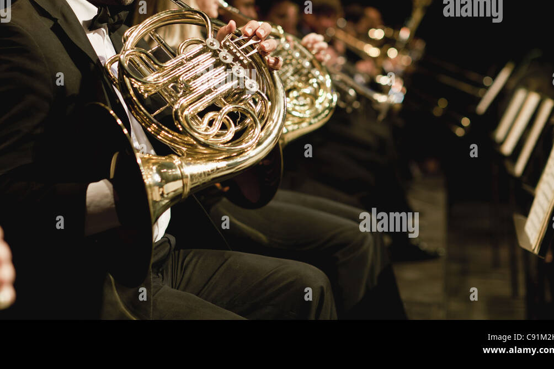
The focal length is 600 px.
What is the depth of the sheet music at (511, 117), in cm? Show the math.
Edges: (523, 88), (495, 142)
True span ~ 35.6 cm
Apparent span = sqrt((523 - 495)**2 + (142 - 88)**2) = 61 px
Distance from the camera = focal length * true span / apparent span = 600 * 35.6 / 61 = 350.2 cm
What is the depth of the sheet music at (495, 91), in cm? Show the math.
Edges: (513, 62), (477, 113)
True span ~ 41.5 cm
Apparent span = sqrt((513 - 477)**2 + (113 - 62)**2) = 62 px
Distance from the camera = focal length * true span / apparent span = 600 * 41.5 / 62 = 401.6 cm
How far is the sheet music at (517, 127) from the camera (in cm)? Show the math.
Edges: (536, 93), (503, 155)
True span ~ 36.0 cm
Apparent span = sqrt((536 - 503)**2 + (155 - 93)**2) = 70 px
Distance from the camera = focal length * true span / apparent span = 600 * 36.0 / 70 = 308.6 cm
